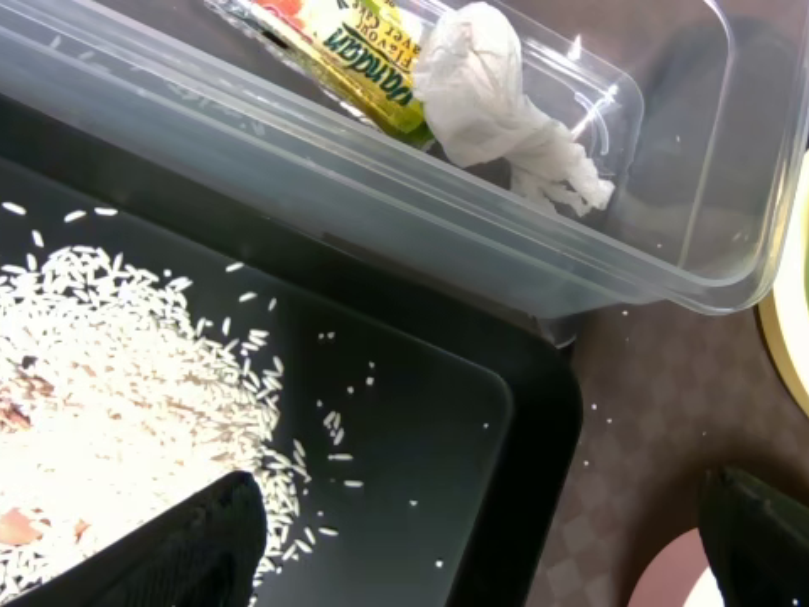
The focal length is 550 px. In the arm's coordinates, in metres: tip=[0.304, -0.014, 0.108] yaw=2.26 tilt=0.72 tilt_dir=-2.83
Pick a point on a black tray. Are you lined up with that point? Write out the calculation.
Black tray: pixel (464, 422)
Where the gripper would land if it went straight down: (378, 454)
Gap right in the image: about 0.032 m
Gap up in the image: about 0.012 m
Image right, in the arm's axes = (cos(yaw), sin(yaw)) = (cos(2.26), sin(2.26)) = (-0.636, 0.772)
Image up, in the arm's axes = (-sin(yaw), cos(yaw)) = (-0.772, -0.636)
Move = gap right * image right + gap up * image up = 0.032 * (-0.636, 0.772) + 0.012 * (-0.772, -0.636) = (-0.030, 0.017) m
New position = tip + move = (0.304, -0.014) + (-0.030, 0.017) = (0.274, 0.003) m
Length of the move = sqrt((-0.030)^2 + 0.017^2) = 0.034 m
Lined up (within 0.02 m)? 0.034 >= 0.02, so no
